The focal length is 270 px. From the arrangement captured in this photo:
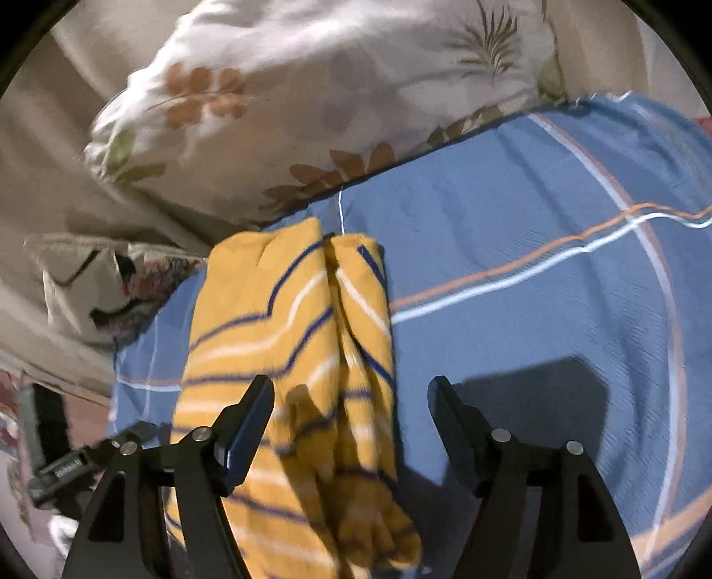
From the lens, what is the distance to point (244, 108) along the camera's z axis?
17.1 cm

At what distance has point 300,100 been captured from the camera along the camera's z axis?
174mm

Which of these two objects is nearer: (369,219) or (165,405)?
(369,219)

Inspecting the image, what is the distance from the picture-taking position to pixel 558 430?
108mm

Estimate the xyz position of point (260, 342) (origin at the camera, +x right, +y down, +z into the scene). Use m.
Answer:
(-0.062, 0.026, 0.182)

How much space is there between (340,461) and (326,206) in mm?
241

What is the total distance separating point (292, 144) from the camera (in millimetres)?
220

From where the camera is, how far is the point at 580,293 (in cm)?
12.5

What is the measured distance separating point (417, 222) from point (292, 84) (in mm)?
154

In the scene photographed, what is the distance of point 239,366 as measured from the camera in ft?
0.595

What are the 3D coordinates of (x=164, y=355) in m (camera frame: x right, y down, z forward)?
(-0.307, 0.083, 0.372)

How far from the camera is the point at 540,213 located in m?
0.157

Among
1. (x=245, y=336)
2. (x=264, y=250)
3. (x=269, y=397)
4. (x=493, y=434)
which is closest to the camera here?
(x=493, y=434)

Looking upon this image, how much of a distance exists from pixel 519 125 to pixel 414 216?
0.538ft

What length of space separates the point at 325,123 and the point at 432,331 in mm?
195

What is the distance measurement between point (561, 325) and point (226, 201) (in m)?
0.353

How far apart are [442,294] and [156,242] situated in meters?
0.457

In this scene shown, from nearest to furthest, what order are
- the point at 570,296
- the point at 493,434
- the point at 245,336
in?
the point at 493,434, the point at 570,296, the point at 245,336

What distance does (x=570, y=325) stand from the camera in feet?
0.408

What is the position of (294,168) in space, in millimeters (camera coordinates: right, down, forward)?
(-57, -141, 253)

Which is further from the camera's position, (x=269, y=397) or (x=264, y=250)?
(x=264, y=250)

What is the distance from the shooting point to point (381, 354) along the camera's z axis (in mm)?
167

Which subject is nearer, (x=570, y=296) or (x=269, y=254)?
(x=570, y=296)
